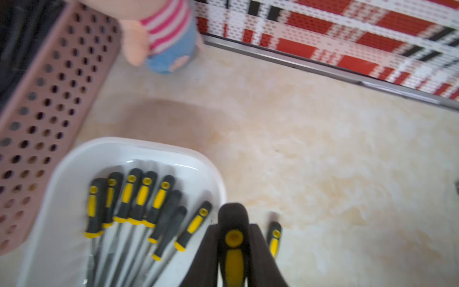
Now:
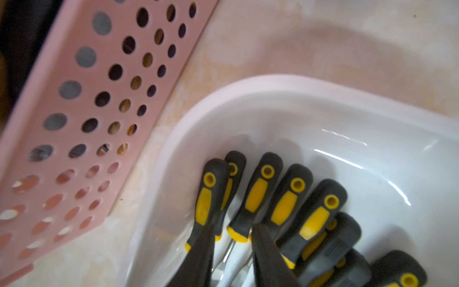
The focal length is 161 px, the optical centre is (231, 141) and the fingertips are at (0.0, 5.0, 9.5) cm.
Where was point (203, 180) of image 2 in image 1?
[90, 191]
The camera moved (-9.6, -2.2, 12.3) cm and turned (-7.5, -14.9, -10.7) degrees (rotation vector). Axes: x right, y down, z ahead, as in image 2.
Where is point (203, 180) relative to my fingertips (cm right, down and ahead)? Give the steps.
Same point in image 1: (90, 191)
Lens distortion: small
With the camera's turn undone = (90, 191) rotated by (7.5, 14.9, 10.7) degrees = (150, 144)
Parallax in x = 150 - 203 = -53 px
Pixels from centre = 150 - 231 = -81 px
Depth = (focal length * move right - pixels from centre * move ahead) / parallax = (161 * (-9.6) - (-81) * 12.3) / (-53) = (-1545.6 - (-996.3)) / (-53) = -549.3 / (-53) = 10.4 cm
Right of the camera: about -1.8 cm
Down from the camera: about 2.3 cm
Offset = (right, down, depth) - fingertips = (-1.8, 2.3, 10.4) - (0.0, 5.0, 9.5) = (-1.8, -2.7, 0.9) cm
Between the fingers? no
